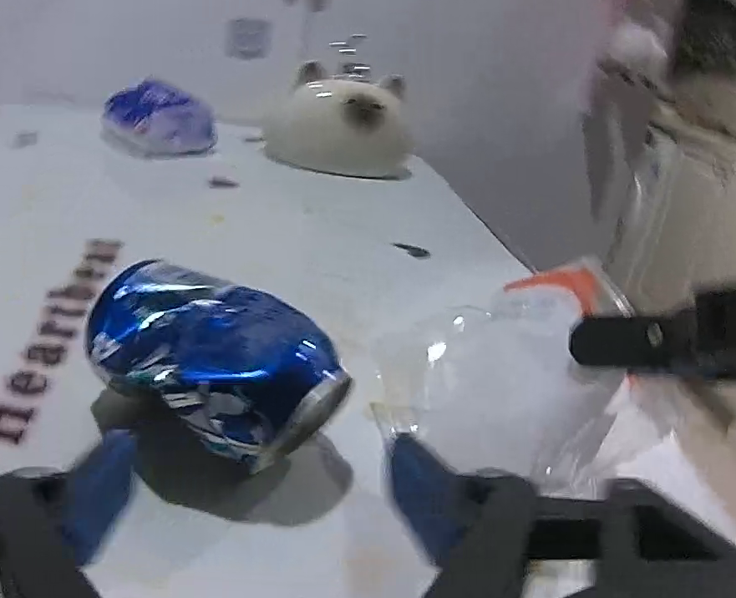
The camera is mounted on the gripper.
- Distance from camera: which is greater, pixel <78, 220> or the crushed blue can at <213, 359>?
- Pixel <78, 220>.
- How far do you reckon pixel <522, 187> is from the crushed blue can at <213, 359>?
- 0.839 metres.
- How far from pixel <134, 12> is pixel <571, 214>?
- 0.748 metres.
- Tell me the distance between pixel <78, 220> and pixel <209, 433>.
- 0.294 metres.
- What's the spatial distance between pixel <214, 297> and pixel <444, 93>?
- 0.739 metres.
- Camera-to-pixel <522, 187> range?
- 0.966 metres.
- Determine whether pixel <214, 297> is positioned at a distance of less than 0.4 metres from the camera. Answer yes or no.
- Yes.
